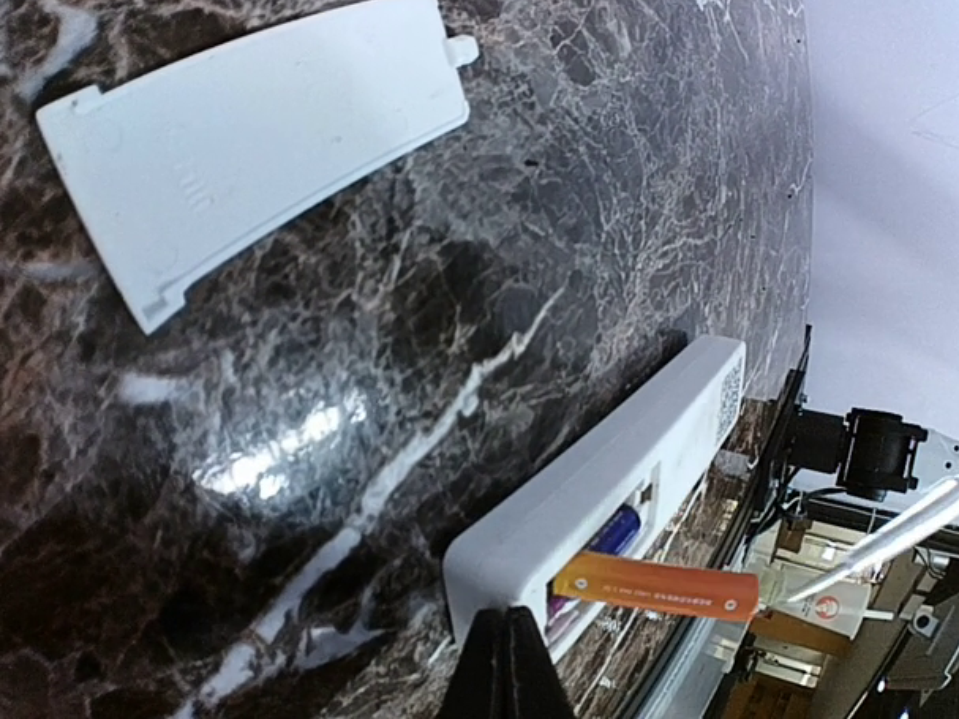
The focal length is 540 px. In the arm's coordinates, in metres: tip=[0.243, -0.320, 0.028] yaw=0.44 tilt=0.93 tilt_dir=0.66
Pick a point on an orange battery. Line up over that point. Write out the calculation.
Orange battery: at (616, 580)
Where the gripper would land: (439, 595)
Offset right in the picture ≈ 0.019 m
Offset up in the picture ≈ 0.005 m
Picture right, in the arm's axes = (cos(yaw), sin(yaw)) = (cos(0.44), sin(0.44)) = (0.905, 0.426)
Picture up, in the arm's axes = (-sin(yaw), cos(yaw)) = (-0.426, 0.905)
Move = offset right × picture right + offset up × picture up = 0.019 × (0.905, 0.426) + 0.005 × (-0.426, 0.905) = (0.015, 0.013) m
New position = tip + move = (0.243, -0.320) + (0.015, 0.013) = (0.258, -0.307) m
Distance to move = √(0.015² + 0.013²) = 0.01985 m
Lined up to begin with (within 0.02 m)? 0.01985 < 0.02, so yes
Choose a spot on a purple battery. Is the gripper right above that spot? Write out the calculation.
Purple battery: at (616, 536)
Where the gripper would land: (439, 595)
Offset right in the picture ≈ 0.033 m
Offset up in the picture ≈ 0.005 m
Picture right, in the arm's axes = (cos(yaw), sin(yaw)) = (cos(0.44), sin(0.44)) = (0.905, 0.426)
Picture up, in the arm's axes = (-sin(yaw), cos(yaw)) = (-0.426, 0.905)
Move = offset right × picture right + offset up × picture up = 0.033 × (0.905, 0.426) + 0.005 × (-0.426, 0.905) = (0.028, 0.019) m
New position = tip + move = (0.243, -0.320) + (0.028, 0.019) = (0.271, -0.301) m
Distance to move = √(0.028² + 0.019²) = 0.034 m
Lined up (within 0.02 m)? 0.034 ≥ 0.02, so no
